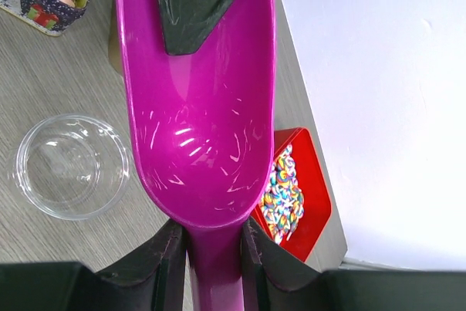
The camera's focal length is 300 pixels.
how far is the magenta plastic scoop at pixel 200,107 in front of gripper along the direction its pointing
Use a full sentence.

Looking down the gripper's axis, the fingertips are behind the magenta plastic scoop at pixel 200,107 by 2.7 cm.

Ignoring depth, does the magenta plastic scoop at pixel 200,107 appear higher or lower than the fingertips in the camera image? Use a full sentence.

The magenta plastic scoop at pixel 200,107 is higher in the camera image.

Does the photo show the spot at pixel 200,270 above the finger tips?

No.

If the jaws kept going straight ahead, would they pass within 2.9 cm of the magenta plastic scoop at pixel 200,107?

No

